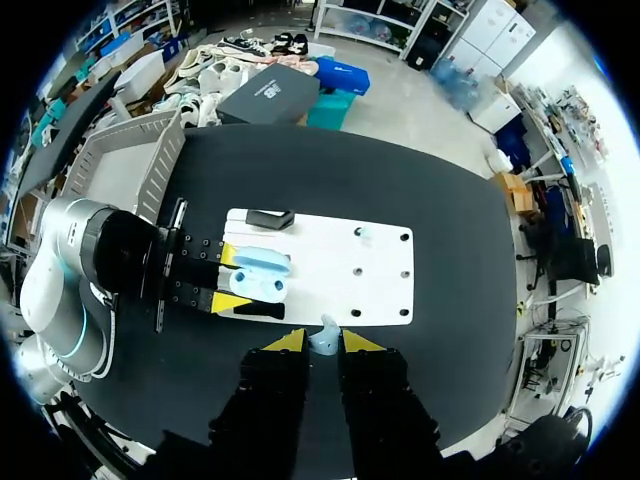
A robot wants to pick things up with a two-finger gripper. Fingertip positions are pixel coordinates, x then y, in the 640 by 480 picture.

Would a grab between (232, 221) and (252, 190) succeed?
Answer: No

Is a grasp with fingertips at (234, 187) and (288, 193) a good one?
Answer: No

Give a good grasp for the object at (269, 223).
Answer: [[269, 237], [272, 210]]

